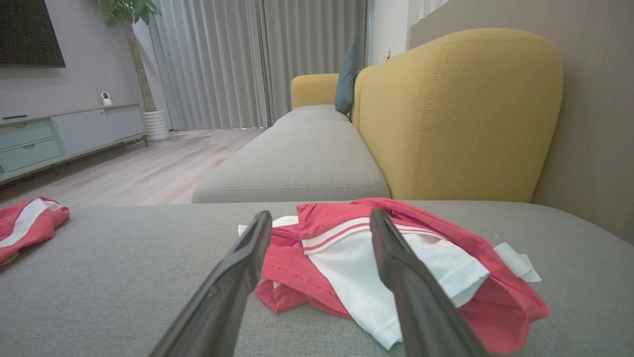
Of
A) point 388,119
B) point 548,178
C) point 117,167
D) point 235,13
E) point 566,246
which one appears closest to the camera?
point 566,246

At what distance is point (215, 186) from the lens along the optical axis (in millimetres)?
662

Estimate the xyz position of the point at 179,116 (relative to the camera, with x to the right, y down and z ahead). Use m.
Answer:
(-2.139, -1.268, 3.739)

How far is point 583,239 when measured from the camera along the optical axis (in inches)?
13.09

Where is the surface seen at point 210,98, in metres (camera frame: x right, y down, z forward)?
(-1.599, -1.490, 3.618)

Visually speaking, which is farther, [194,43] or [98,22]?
[194,43]

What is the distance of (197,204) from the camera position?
489 millimetres

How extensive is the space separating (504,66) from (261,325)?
1.954 ft

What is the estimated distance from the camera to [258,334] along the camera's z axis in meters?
0.212

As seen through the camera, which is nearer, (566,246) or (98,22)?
(566,246)

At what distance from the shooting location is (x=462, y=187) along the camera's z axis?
54.9 centimetres

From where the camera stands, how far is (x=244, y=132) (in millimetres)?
3402

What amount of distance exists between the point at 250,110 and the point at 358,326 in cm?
387.2

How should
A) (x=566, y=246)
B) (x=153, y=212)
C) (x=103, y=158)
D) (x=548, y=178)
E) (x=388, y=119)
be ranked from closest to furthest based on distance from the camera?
(x=566, y=246) < (x=153, y=212) < (x=548, y=178) < (x=388, y=119) < (x=103, y=158)

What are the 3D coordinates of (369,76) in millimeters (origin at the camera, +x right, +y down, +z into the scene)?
(265, -617, 1226)

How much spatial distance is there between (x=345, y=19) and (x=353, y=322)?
385.4cm

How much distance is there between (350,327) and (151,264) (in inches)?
10.01

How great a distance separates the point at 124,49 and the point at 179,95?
860 mm

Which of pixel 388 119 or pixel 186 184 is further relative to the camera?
pixel 186 184

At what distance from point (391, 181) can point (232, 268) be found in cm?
65.1

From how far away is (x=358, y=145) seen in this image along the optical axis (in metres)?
0.982

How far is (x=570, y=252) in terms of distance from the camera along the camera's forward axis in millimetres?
300

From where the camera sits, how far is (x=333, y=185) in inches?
25.08
